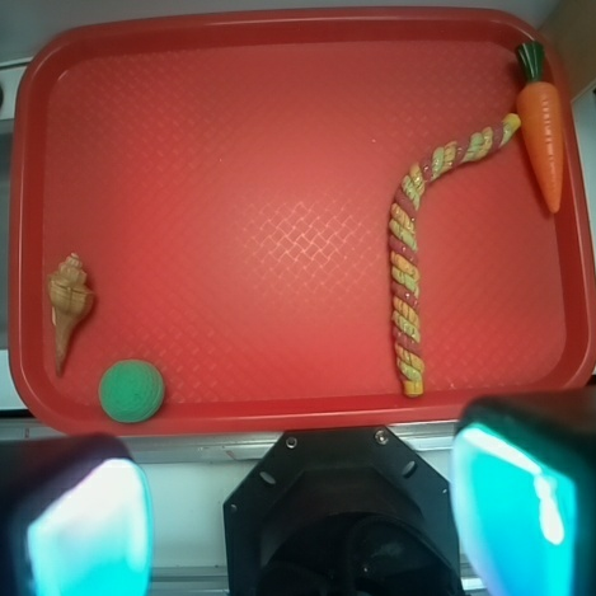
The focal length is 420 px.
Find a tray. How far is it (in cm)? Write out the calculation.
Position in the image: (301, 413)
Edges: (10, 236), (583, 202)
Apparent span = sqrt((583 - 10)^2 + (236 - 202)^2) = 574 px
Physical span ≈ 39.8 cm
Depth = focal length * physical span / apparent span = 420 * 39.8 / 574 = 29.1 cm
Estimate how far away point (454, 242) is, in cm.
28.9
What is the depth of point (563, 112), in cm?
28.6
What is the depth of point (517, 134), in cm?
29.7
